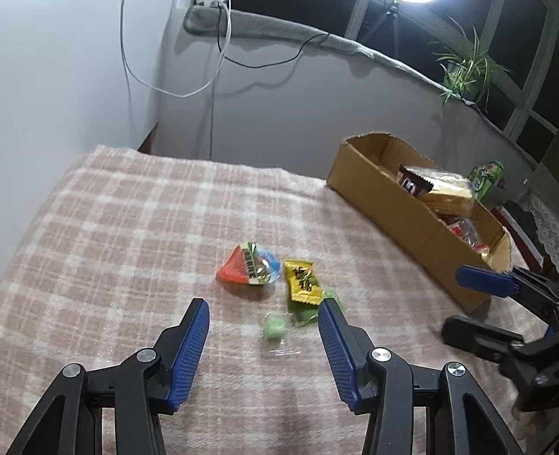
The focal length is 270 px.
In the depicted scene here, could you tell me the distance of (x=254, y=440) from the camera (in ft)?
0.389

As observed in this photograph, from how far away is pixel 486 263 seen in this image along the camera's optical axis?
209 mm

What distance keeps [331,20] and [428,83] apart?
0.811 meters

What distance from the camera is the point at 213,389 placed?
0.136 metres

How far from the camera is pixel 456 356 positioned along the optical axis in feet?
0.648

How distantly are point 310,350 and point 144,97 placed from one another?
0.575m

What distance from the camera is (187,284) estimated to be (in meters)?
0.186

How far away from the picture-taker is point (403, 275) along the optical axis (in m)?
0.259

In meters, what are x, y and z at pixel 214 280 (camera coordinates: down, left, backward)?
(0.041, 0.050, -0.197)

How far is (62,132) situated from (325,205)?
324 mm

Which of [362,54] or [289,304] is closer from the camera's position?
[289,304]

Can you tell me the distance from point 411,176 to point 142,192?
10.94 inches

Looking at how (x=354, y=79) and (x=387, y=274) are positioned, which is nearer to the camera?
(x=387, y=274)

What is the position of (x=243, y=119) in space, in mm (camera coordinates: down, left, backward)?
(-292, 95, -671)

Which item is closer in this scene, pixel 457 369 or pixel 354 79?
pixel 457 369

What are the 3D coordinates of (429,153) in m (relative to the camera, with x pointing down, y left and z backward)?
(-0.258, -0.522, -0.788)

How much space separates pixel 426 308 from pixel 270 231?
0.179 meters

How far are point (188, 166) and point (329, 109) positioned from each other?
1.713 feet

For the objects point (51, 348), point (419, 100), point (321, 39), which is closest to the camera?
point (51, 348)

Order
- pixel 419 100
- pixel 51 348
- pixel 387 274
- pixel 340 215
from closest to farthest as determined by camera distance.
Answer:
pixel 51 348
pixel 387 274
pixel 340 215
pixel 419 100

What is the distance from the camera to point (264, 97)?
24.92 inches

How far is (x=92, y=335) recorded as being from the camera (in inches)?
5.23

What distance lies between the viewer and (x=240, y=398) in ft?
0.448
